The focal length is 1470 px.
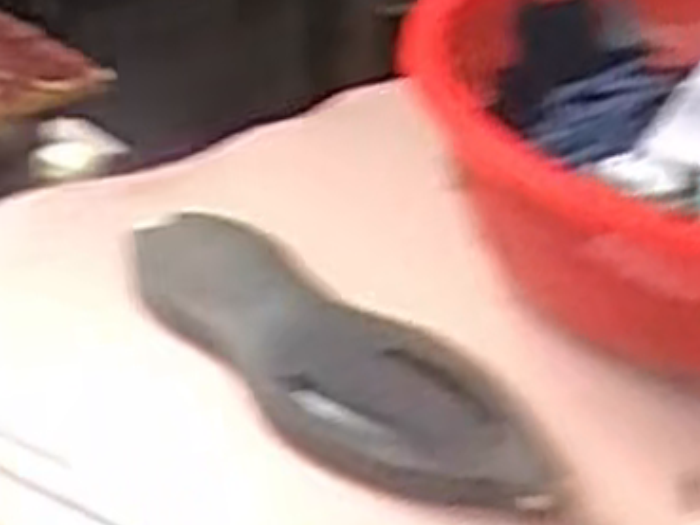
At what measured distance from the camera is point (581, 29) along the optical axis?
39.32 inches

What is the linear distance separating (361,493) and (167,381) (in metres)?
0.150

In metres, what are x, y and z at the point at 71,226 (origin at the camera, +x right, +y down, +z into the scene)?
(-0.184, -0.023, 0.971)

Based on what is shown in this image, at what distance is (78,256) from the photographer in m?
0.931

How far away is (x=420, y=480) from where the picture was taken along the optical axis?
0.737m

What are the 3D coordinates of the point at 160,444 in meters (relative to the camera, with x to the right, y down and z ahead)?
(-0.103, 0.099, 0.792)

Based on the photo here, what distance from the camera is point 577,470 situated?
0.744m

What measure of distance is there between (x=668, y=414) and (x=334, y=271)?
284 mm

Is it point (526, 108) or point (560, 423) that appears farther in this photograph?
point (526, 108)

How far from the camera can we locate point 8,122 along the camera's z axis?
1083 mm

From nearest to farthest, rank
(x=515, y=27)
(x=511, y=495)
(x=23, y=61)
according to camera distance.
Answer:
1. (x=511, y=495)
2. (x=515, y=27)
3. (x=23, y=61)

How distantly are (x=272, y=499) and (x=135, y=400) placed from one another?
0.120m

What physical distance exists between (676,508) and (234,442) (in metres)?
0.235

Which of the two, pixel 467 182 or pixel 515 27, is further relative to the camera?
pixel 515 27

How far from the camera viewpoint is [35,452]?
809 mm

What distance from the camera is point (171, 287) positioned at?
84.2 cm

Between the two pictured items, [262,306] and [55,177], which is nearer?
[262,306]

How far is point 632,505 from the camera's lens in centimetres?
73.7

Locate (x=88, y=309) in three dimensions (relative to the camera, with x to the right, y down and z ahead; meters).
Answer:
(-0.157, 0.029, 0.878)

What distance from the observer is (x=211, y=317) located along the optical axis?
836 millimetres

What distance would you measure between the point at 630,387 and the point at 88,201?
1.319 feet

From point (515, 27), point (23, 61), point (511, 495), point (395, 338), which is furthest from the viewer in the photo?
point (23, 61)

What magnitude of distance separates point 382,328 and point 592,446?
0.448 feet
